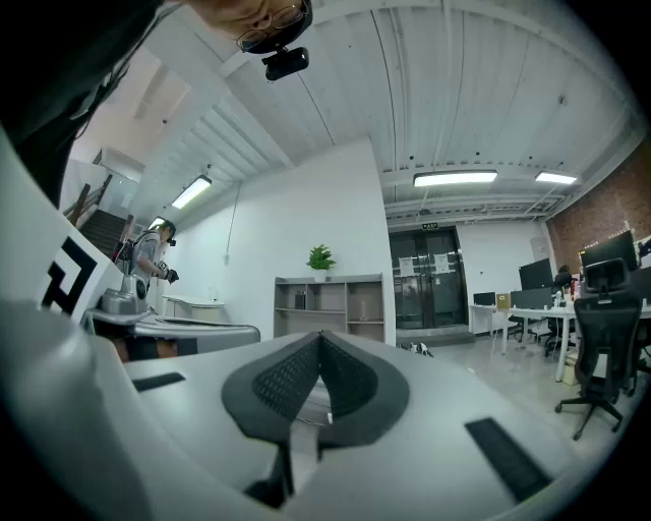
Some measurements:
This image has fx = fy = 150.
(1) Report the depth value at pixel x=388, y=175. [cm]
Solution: Pixel x=388, y=175 sits about 199.3 centimeters away.
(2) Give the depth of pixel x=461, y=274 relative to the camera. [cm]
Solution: Looks like 284.2 centimeters.
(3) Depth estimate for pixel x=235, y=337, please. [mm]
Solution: Around 97 millimeters.
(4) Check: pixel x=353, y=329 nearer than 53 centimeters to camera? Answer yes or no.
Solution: No
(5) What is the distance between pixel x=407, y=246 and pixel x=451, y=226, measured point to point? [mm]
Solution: Just about 1230 millimeters.
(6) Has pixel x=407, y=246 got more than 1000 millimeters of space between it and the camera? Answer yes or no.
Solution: Yes
